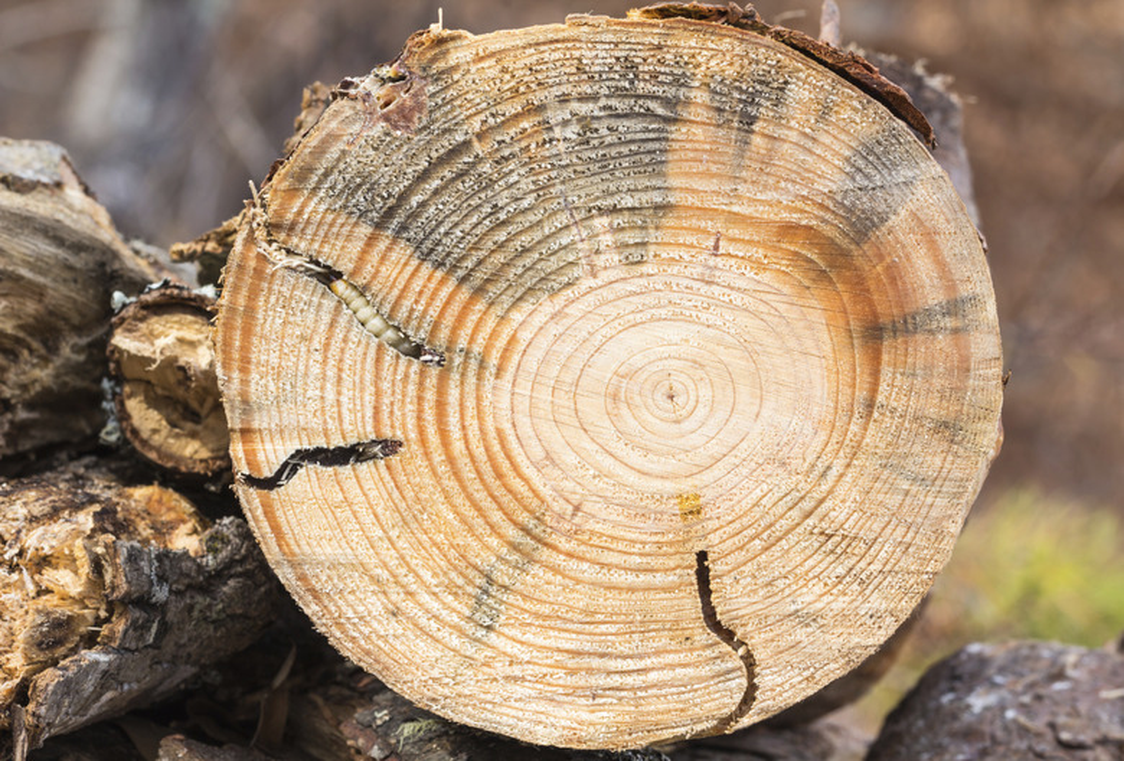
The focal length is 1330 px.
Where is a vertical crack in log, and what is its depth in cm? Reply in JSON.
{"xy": [728, 640], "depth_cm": 37.3}
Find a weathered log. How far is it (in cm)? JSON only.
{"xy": [169, 381], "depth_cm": 43.7}
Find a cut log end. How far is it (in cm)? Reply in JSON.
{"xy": [608, 374], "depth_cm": 36.7}
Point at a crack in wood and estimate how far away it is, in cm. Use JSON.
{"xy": [339, 290], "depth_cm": 35.8}
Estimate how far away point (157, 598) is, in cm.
39.2
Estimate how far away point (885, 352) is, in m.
0.367
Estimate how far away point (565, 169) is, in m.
0.356
